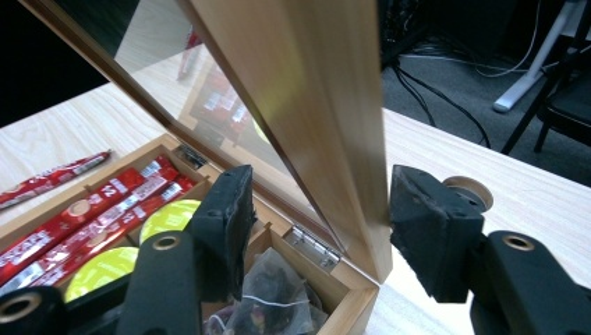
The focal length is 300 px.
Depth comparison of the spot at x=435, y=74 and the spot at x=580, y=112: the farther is the spot at x=435, y=74.
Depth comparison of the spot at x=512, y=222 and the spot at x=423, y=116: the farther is the spot at x=423, y=116.
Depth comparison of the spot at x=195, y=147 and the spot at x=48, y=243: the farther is the spot at x=195, y=147.
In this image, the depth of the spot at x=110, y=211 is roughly 23.0cm.
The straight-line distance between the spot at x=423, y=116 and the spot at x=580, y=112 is 71.9cm.
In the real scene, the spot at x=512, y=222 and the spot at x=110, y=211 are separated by 35.2cm, point to point.
